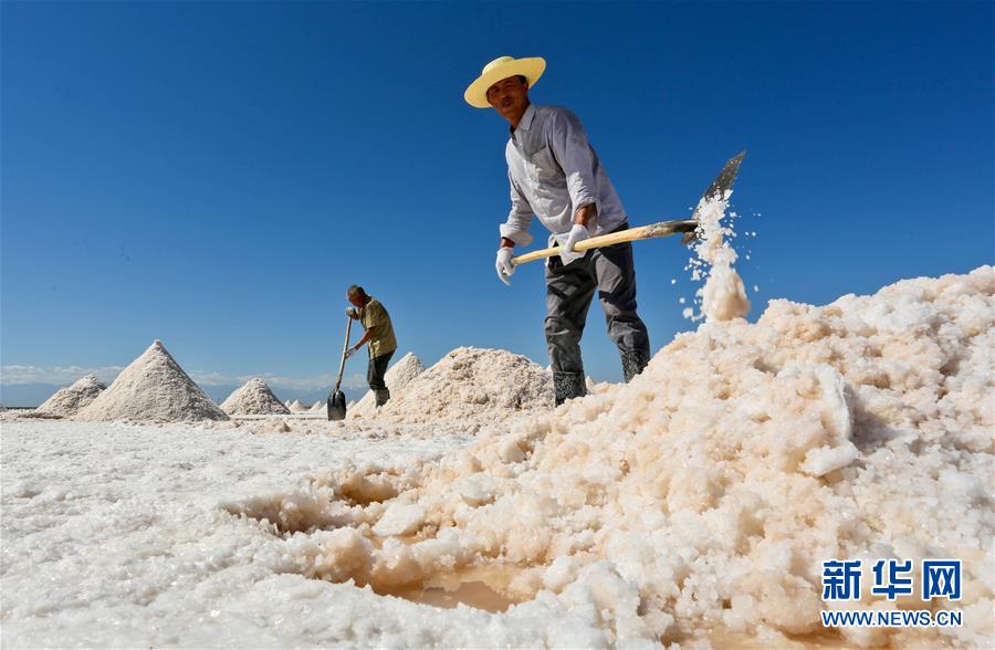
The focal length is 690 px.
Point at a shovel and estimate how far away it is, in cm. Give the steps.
Position in the image: (649, 229)
Edge pixels: (516, 264), (735, 178)
Apparent size = √((735 - 516)² + (264 - 178)²) = 235 px
True size ≈ 98.7 cm
Distance from the camera = focal length × true size / apparent size = 690 × 98.7 / 235 = 289.8 cm
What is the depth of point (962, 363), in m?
1.967
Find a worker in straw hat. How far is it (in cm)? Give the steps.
Position in the image: (566, 216)
Edge pixels: (510, 56), (626, 378)
Apparent size = √((626 - 510)² + (378 - 56)²) = 342 px
True size ≈ 170.1 cm
Distance from the camera = focal length × true size / apparent size = 690 × 170.1 / 342 = 343.2 cm
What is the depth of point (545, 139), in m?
3.371
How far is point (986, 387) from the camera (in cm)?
188.2
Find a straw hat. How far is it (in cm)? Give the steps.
Position in the image: (502, 73)
Edge pixels: (463, 95), (544, 59)
Apparent size = √((544 - 463)² + (95 - 59)²) = 89 px
True size ≈ 43.6 cm
Distance from the camera = focal length × true size / apparent size = 690 × 43.6 / 89 = 338.0 cm
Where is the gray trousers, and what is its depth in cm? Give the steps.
Position in the image: (577, 303)
Edge pixels: (582, 379), (594, 249)
Apparent size = √((594 - 582)² + (379 - 249)²) = 131 px
True size ≈ 65.7 cm
Distance from the camera = focal length × true size / apparent size = 690 × 65.7 / 131 = 346.1 cm
